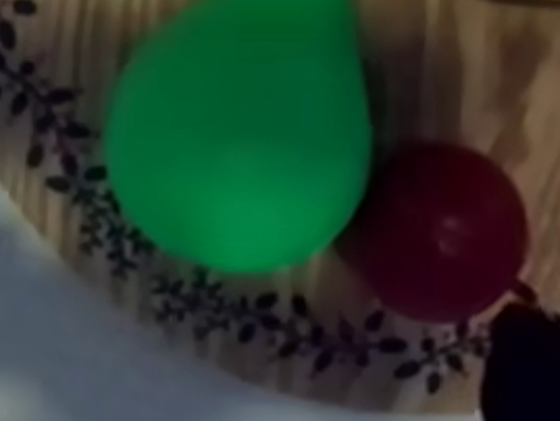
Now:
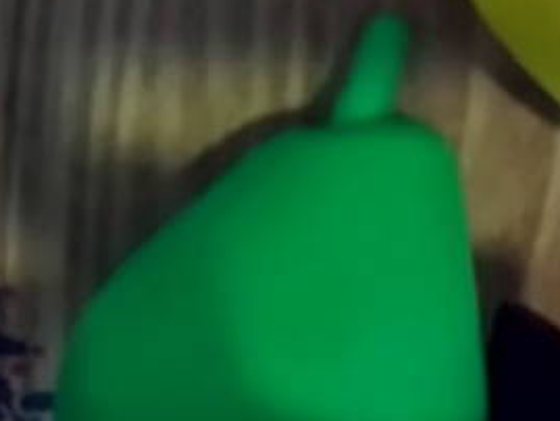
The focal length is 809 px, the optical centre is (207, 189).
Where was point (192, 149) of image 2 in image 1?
out of view
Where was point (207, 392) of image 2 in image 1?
[189, 63]
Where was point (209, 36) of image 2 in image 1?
out of view
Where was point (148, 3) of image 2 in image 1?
out of view
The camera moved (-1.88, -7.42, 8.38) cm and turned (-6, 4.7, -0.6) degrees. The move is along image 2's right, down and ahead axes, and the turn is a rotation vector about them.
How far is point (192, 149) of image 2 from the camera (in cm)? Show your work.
Same point in image 1: out of view, so can't triangulate
Depth: about 14.2 cm
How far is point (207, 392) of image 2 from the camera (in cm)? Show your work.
Same point in image 1: (189, 63)
Lens distortion: small
Without the rotation = (189, 63) rotated by (6, -4.7, 0.6) degrees = (123, -27)
Parallax in y = -27 - 392 = -419 px
Pixels from centre = -27 - 189 = -216 px
Depth = (focal length * move down - pixels from centre * move ahead) / parallax = (809 * (-7.42) - (-216) * 8.38) / (-419) = (-6002.78 - (-1810.08)) / (-419) = -4192.7 / (-419) = 10.0 cm
